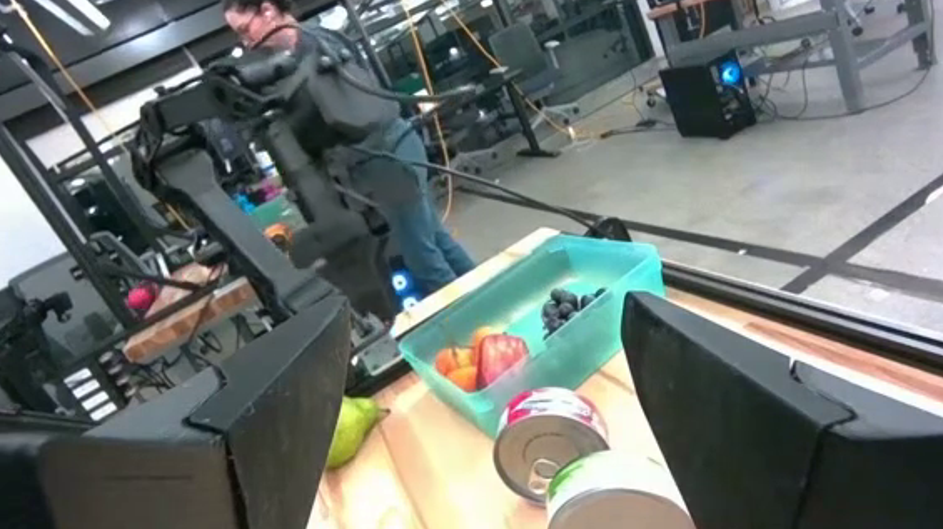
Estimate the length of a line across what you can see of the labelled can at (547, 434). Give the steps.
Real size ≈ 8.6 cm
Edges: (500, 474), (588, 400)
Apparent size = sqrt((588 - 500)^2 + (474 - 400)^2) = 115 px
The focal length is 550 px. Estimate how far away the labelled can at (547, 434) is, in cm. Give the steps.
Distance = focal length * real size / apparent size = 550 * 8.6 / 115 = 41.1 cm
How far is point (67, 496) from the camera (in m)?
0.037
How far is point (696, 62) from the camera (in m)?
3.274
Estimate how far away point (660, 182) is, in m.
3.158
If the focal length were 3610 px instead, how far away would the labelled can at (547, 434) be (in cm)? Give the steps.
Distance = focal length * real size / apparent size = 3610 * 8.6 / 115 = 270.0 cm
